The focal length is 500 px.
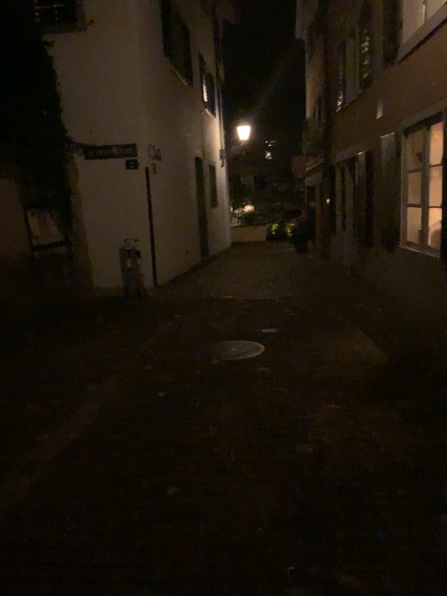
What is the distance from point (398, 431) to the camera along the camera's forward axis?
317 cm

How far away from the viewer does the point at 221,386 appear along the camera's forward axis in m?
4.21

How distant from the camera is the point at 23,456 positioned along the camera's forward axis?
324 centimetres

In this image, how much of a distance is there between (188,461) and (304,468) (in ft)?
2.31

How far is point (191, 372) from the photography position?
181 inches

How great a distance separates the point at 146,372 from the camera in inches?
184

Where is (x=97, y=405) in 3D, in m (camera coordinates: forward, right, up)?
(3.96, -1.00, -0.91)

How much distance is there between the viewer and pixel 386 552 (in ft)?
6.95

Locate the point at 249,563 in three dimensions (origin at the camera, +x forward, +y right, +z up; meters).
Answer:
(2.12, 0.11, -1.16)

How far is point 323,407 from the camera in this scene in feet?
11.9

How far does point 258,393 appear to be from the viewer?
4000mm

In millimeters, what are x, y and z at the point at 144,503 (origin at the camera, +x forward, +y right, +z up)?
(2645, -416, -1126)

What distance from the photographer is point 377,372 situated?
425cm

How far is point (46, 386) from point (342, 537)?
9.93 ft
